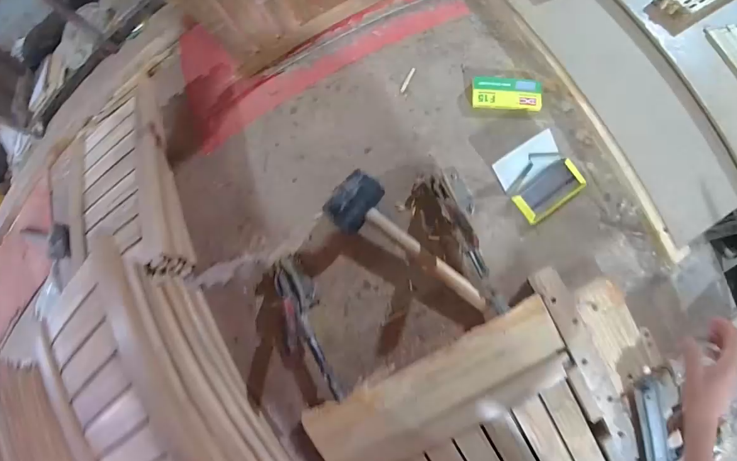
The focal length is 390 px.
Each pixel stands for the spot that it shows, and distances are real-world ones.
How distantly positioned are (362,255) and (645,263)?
486 mm

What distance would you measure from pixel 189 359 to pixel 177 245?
0.24 metres

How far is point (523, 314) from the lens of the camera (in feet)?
1.74

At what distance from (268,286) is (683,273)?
740mm

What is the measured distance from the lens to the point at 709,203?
490 millimetres

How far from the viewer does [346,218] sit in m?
0.62

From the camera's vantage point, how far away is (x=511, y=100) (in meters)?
0.62

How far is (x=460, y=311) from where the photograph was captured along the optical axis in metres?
0.58

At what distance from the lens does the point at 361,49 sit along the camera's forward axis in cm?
73.0

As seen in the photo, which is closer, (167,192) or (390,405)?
(390,405)

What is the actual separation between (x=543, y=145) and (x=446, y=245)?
0.23m

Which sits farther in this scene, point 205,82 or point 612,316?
point 205,82

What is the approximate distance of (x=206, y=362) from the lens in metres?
0.57

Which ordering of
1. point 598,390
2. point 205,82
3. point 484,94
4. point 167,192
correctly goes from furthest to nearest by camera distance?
1. point 205,82
2. point 167,192
3. point 484,94
4. point 598,390

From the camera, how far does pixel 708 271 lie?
0.49m

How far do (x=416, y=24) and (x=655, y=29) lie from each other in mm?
484

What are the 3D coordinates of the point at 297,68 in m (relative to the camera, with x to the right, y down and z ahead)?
(-0.161, -0.337, 0.755)

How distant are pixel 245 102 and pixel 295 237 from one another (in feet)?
1.07

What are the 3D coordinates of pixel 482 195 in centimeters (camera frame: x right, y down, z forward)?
(18.5, -6.0, 62.0)

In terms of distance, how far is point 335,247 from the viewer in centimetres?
65.9

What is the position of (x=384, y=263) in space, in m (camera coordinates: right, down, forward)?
(0.027, 0.054, 0.637)

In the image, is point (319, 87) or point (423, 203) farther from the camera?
point (319, 87)

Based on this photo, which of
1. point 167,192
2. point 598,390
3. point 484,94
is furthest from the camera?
point 167,192
